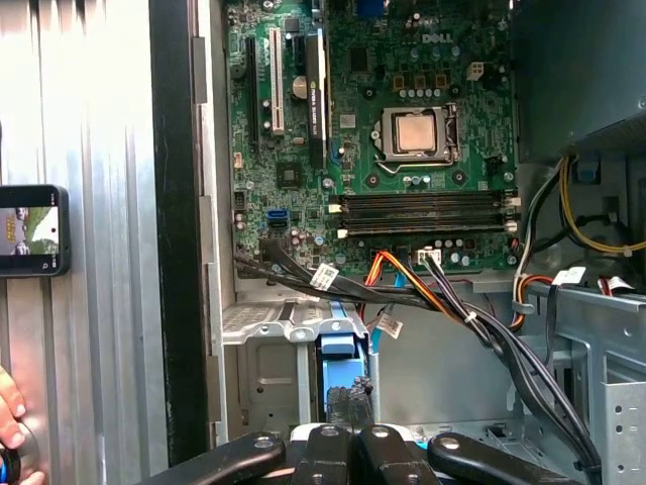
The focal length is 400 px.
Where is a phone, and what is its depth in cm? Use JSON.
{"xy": [30, 230], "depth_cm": 33.9}
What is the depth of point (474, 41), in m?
0.342
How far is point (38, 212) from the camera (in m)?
0.339
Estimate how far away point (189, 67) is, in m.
0.182
